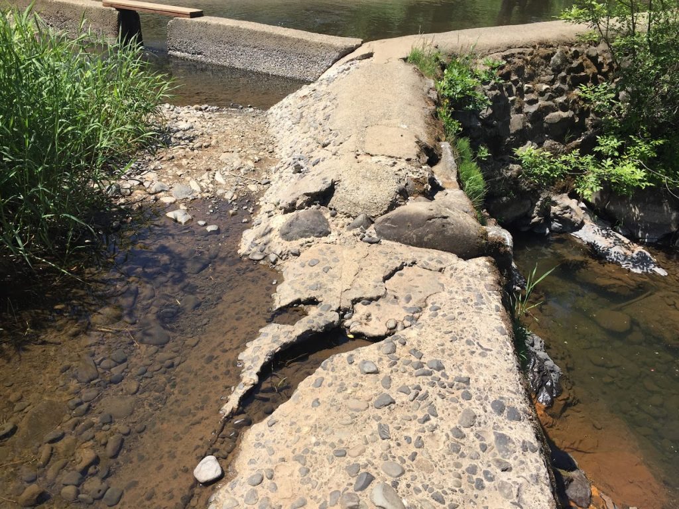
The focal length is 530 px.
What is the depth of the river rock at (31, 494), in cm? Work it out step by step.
Endpoints: (19, 496), (44, 496)
Real size ≈ 10.2 cm
Size in the image = 44 − 19 = 25 px
Depth = focal length × real size ÷ size in the image = 530 × 10.2 ÷ 25 = 216.2 cm
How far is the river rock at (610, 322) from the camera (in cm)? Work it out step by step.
Endpoints: (593, 317), (631, 324)
Real size ≈ 32.7 cm
Size in the image = √((631 − 593)² + (324 − 317)²) = 39 px
Depth = focal length × real size ÷ size in the image = 530 × 32.7 ÷ 39 = 444.4 cm
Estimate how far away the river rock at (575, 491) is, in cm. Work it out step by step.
Endpoints: (576, 469), (585, 508)
Real size ≈ 22.3 cm
Size in the image = √((585 − 576)² + (508 − 469)²) = 40 px
Depth = focal length × real size ÷ size in the image = 530 × 22.3 ÷ 40 = 295.5 cm
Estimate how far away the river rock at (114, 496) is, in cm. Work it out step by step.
Endpoints: (103, 496), (122, 496)
Real size ≈ 7.5 cm
Size in the image = 122 − 103 = 19 px
Depth = focal length × real size ÷ size in the image = 530 × 7.5 ÷ 19 = 209.2 cm
